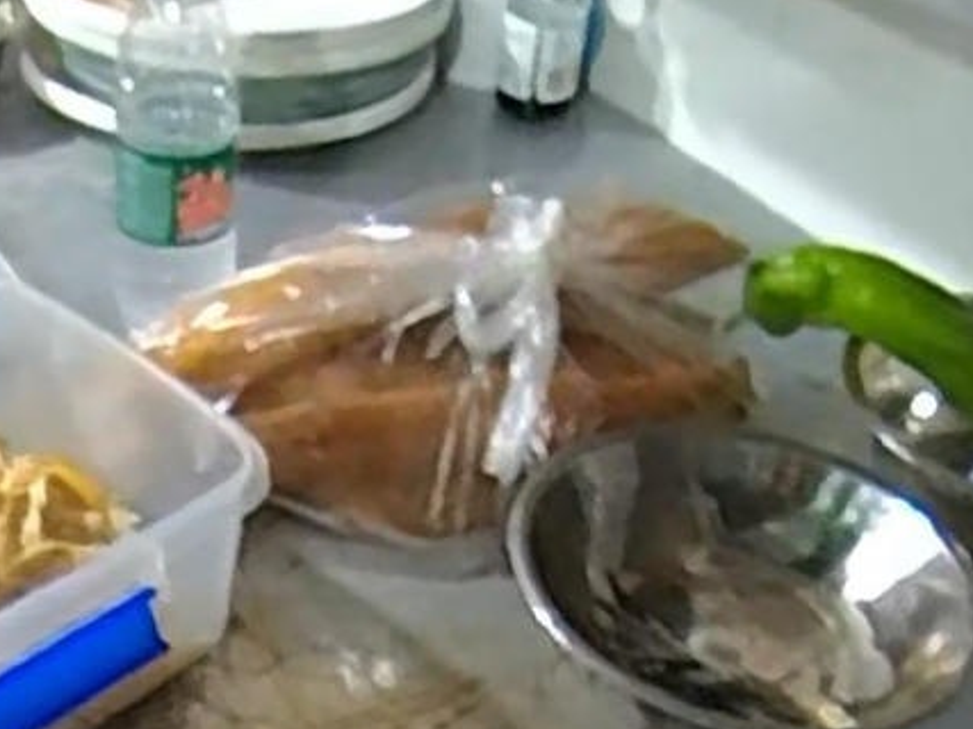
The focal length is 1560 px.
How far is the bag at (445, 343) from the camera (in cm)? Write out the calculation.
Opposite edges: (257, 438), (744, 247)
Real span ≈ 25.2 cm
Span in pixels = √((744 − 257)² + (438 − 247)²) = 523 px
Depth = focal length × real span / span in pixels = 1560 × 25.2 / 523 = 75.2 cm
